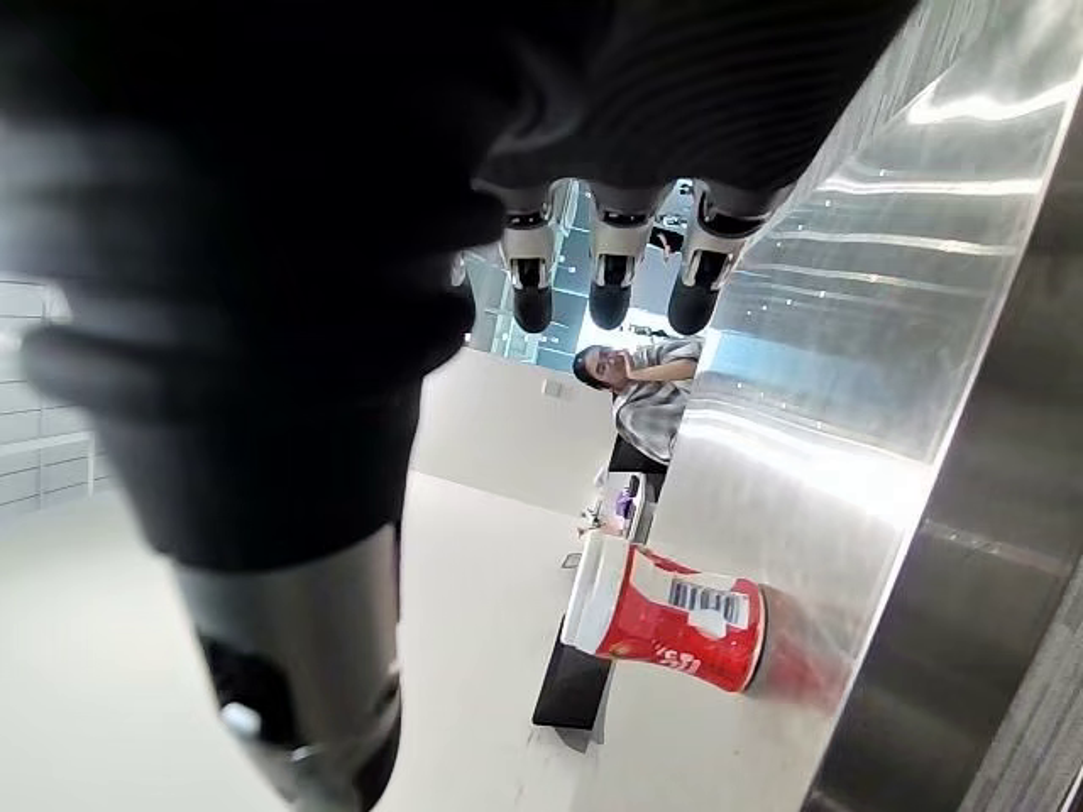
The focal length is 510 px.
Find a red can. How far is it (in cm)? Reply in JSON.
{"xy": [645, 608], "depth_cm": 23.8}
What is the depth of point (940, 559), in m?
0.13
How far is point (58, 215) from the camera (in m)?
0.04
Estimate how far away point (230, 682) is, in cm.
6.2
